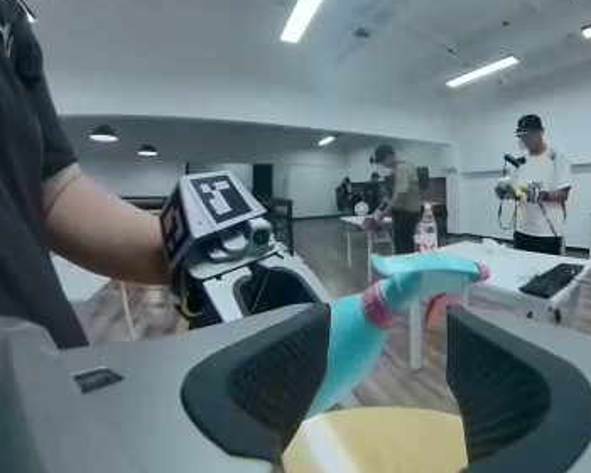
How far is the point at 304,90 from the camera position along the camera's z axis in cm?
448.1

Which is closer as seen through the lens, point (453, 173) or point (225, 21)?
point (225, 21)

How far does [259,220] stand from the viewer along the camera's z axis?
32.0 centimetres

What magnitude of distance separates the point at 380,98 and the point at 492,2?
119.01 inches

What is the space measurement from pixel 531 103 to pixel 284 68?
509.1 cm

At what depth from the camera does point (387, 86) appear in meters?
4.74

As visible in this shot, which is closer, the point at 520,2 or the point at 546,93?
the point at 520,2

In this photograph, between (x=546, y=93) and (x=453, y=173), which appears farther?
(x=453, y=173)

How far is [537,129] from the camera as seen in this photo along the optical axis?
49.89 inches

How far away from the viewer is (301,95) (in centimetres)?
450.1

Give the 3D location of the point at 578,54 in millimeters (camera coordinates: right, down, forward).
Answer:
(4500, -2877, 1792)

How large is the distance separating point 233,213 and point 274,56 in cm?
504.8

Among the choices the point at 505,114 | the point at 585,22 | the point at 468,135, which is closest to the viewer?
the point at 585,22

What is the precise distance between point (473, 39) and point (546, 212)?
149.46 inches

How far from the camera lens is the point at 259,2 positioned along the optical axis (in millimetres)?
3220

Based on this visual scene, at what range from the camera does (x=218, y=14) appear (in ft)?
11.98

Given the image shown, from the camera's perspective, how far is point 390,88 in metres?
4.77

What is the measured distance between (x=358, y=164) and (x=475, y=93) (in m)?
3.71

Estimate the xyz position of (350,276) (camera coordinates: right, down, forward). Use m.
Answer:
(0.842, 0.646, 4.109)

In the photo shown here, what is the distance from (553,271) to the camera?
0.87 m

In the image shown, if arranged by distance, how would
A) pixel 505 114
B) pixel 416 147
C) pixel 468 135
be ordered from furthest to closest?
pixel 416 147 → pixel 468 135 → pixel 505 114

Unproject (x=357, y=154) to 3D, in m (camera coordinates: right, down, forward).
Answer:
(1.649, -2.273, 6.808)

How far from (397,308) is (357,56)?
5.51 m
